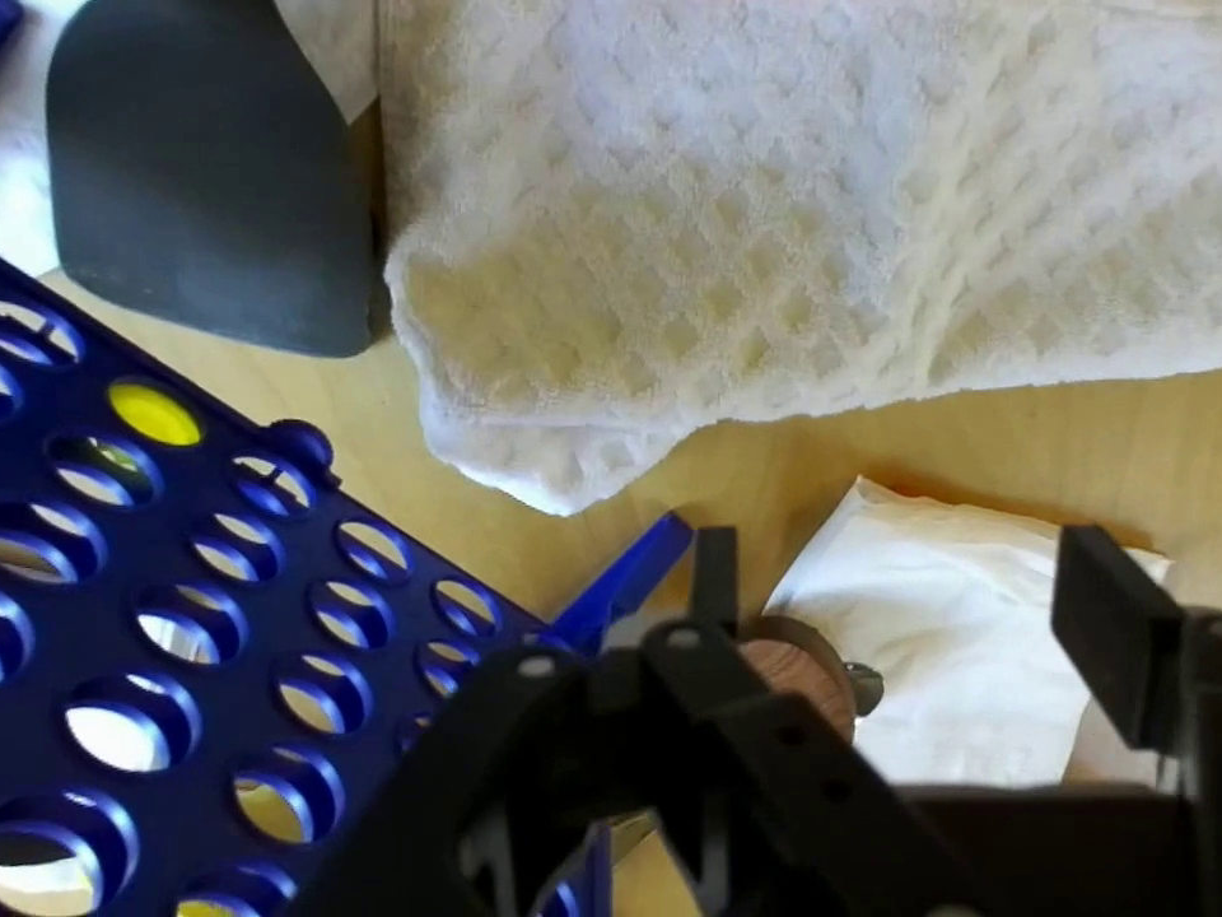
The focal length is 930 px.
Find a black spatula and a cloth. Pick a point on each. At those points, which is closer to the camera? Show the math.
Black spatula: pixel (204, 180), depth ≈ 27.1 cm
Cloth: pixel (917, 581), depth ≈ 38.9 cm
Compare the depths: 27.1 < 38.9
Closer: black spatula
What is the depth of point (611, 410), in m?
0.302
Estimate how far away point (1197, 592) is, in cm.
42.1
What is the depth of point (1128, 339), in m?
0.345
